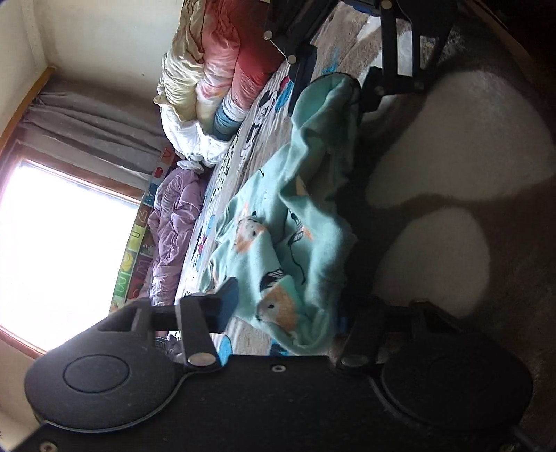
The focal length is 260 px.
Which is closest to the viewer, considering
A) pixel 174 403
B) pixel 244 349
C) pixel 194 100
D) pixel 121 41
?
pixel 174 403

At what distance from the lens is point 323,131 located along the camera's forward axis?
0.473 ft

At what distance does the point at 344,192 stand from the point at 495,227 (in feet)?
0.388

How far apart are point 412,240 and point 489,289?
5.0cm

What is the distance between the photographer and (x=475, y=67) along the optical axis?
9.7 centimetres

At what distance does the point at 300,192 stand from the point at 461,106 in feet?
0.346

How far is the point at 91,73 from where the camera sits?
1450mm

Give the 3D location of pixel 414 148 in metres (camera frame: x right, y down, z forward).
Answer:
(0.081, -0.045, 0.135)

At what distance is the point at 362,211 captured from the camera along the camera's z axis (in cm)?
16.2

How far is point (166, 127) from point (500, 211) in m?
1.544

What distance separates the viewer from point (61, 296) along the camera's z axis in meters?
1.349

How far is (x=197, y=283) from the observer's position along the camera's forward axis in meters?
0.688

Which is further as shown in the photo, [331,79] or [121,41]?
[121,41]

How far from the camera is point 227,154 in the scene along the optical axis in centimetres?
104.8

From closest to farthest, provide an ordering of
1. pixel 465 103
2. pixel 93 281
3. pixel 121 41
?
1. pixel 465 103
2. pixel 121 41
3. pixel 93 281

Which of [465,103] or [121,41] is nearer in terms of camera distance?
[465,103]

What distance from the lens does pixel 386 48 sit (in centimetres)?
12.6

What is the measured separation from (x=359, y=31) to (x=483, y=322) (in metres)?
0.312

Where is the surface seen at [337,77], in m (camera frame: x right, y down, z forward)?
(0.041, -0.102, 0.156)

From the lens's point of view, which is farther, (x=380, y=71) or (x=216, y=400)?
(x=380, y=71)

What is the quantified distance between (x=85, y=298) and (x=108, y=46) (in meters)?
1.839

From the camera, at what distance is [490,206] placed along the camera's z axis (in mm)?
83

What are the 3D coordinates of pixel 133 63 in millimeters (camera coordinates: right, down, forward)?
(-1062, -1175, 1401)
